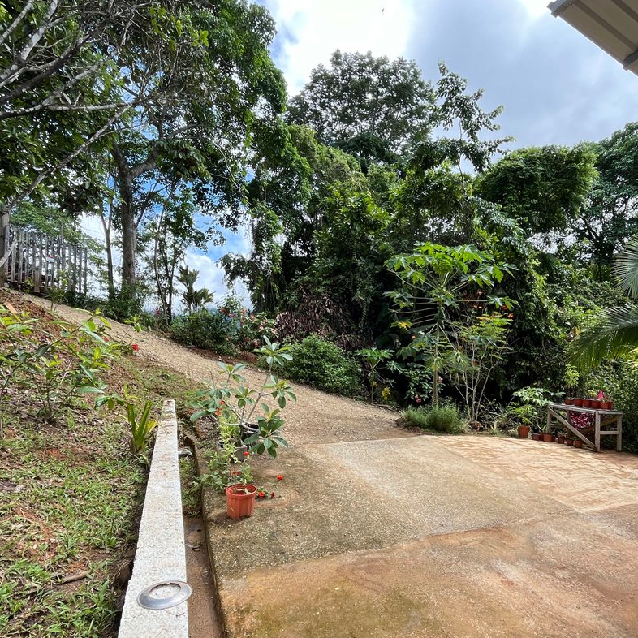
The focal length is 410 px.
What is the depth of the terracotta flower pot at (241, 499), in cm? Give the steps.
Edges: (240, 484), (240, 519)
Real span ≈ 20.6 cm
Apparent span = 519 - 484 = 35 px
Depth = focal length × real span / apparent span = 410 × 20.6 / 35 = 241.3 cm
